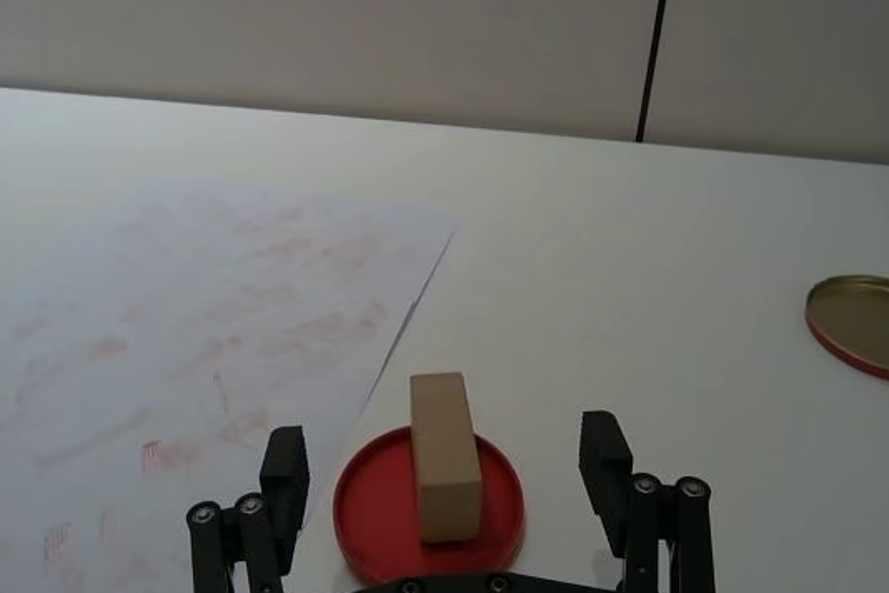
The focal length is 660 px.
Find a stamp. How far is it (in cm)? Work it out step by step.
Pixel: (442, 453)
Edges: (438, 374), (454, 541)
Apparent size = √((454 − 438)² + (541 − 374)²) = 168 px
Physical size ≈ 5.4 cm
Distance from the camera = focal length × physical size / apparent size = 660 × 5.4 / 168 = 21.2 cm
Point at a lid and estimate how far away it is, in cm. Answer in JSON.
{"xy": [883, 328], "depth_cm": 28.3}
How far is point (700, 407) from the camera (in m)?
0.260
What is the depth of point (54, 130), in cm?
47.5
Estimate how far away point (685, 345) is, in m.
0.285
